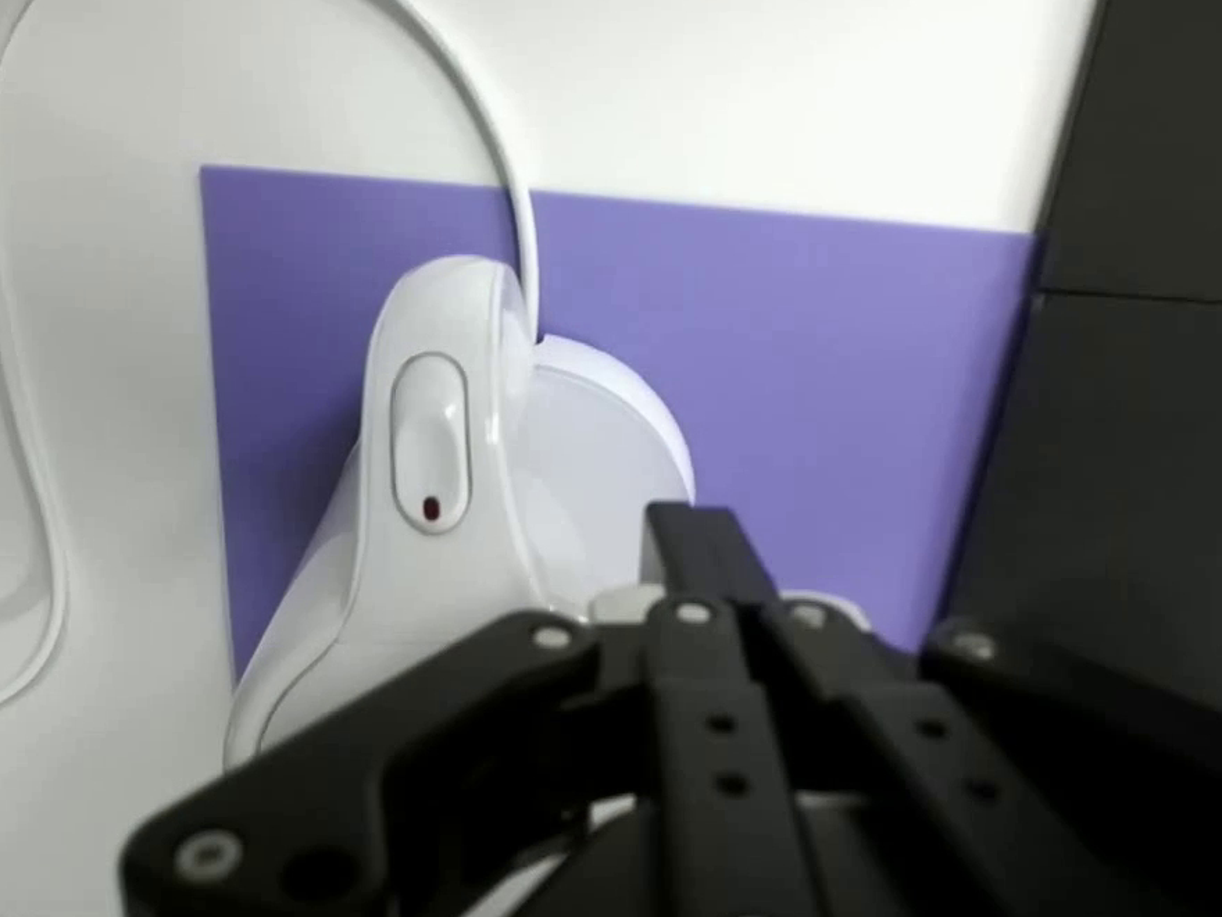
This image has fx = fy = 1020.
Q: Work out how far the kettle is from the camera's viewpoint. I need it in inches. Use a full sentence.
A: The camera sees the kettle at a depth of 8.8in.
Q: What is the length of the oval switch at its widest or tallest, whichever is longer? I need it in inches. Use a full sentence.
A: The real-world length of the oval switch comes to approximately 1.6in.
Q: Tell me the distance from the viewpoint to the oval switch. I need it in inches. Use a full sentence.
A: Judging by eye, the oval switch is 8.6in from the camera.
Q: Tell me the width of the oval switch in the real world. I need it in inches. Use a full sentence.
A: The physical width of the oval switch comes out to 0.7in.
